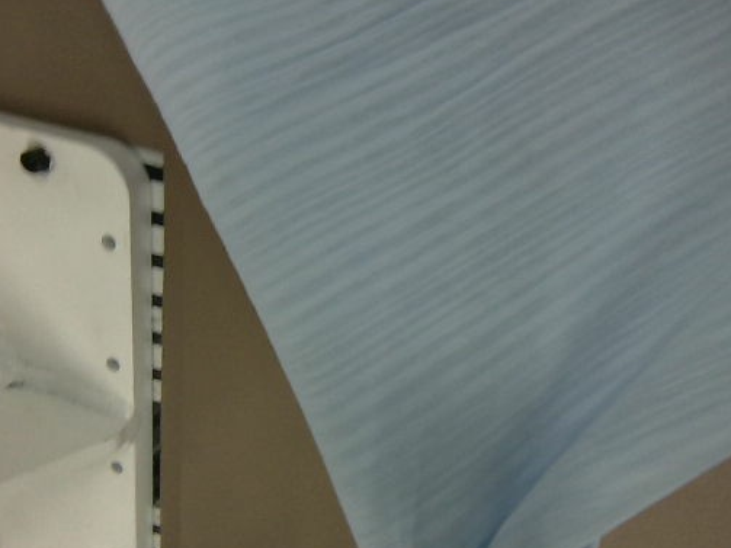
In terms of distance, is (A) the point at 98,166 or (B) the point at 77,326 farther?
(B) the point at 77,326

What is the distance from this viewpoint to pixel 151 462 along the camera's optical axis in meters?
0.344

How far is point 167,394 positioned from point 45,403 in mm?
65

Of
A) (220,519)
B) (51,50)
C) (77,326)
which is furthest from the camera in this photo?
(220,519)

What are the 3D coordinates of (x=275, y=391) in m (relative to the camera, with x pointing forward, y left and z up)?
(0.298, 0.040, -0.052)

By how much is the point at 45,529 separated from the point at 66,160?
0.223m

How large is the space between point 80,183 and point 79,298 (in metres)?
0.056

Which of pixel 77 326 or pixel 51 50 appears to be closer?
pixel 51 50

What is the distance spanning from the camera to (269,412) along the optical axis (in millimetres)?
304

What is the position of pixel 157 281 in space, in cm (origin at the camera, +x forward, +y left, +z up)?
(29.9, 9.1, -0.3)

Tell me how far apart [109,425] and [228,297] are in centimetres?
9.9

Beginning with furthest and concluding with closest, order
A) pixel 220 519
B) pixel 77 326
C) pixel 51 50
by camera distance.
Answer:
pixel 220 519 > pixel 77 326 > pixel 51 50

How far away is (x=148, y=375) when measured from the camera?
1.053 feet

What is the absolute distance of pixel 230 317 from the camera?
292 millimetres

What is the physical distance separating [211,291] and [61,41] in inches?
4.45

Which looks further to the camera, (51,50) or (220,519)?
(220,519)

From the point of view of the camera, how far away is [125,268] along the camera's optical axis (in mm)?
292

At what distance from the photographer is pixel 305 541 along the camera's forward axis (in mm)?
327

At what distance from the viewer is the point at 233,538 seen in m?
0.343

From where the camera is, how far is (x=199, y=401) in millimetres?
315

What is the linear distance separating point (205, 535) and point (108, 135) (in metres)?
0.205

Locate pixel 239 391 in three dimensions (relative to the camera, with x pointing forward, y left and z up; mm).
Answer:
(305, 57, -53)

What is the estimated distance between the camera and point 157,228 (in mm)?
287
